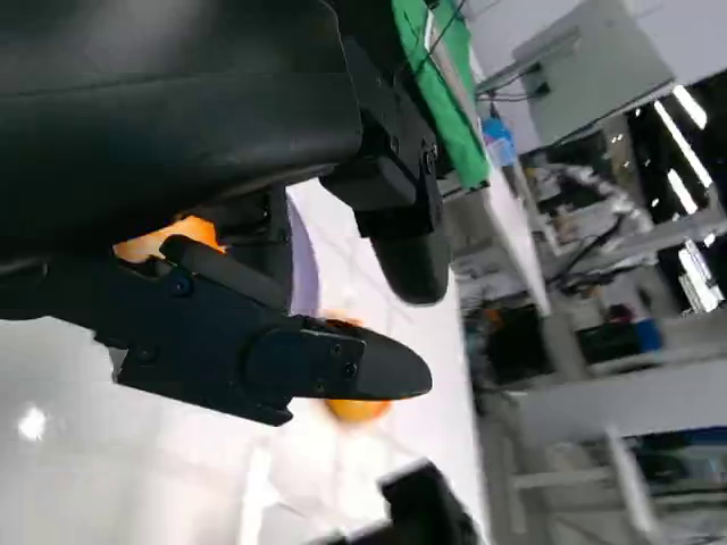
distance from camera to the surface at (233,519) in millimeters? Tell me briefly. -> 279 millimeters.
distance from camera to the surface at (343,275) in millimeters? Tell me briefly. -> 510 millimeters.
distance from camera to the surface at (445,122) in millimeters? Tell me briefly. -> 913 millimeters.
distance from camera to the surface at (94,509) in millimeters? Tell me briefly. -> 218 millimeters.
distance from camera to the surface at (329,201) in millimeters? Tell me briefly. -> 555 millimeters.
